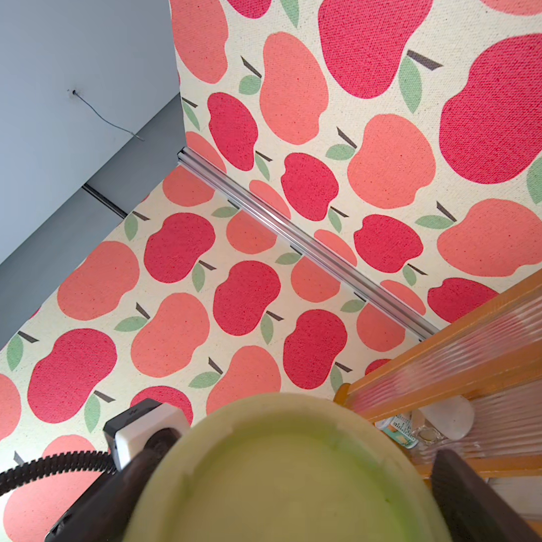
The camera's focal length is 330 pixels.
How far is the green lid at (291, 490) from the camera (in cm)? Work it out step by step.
Physical size ≈ 7.1 cm
Edges: (144, 490), (428, 490)
Apparent size = 428 - 144 = 284 px
Depth = focal length * physical size / apparent size = 330 * 7.1 / 284 = 8.2 cm
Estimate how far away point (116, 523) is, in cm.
7.4
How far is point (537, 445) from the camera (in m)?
0.396
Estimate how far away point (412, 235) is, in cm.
64.3
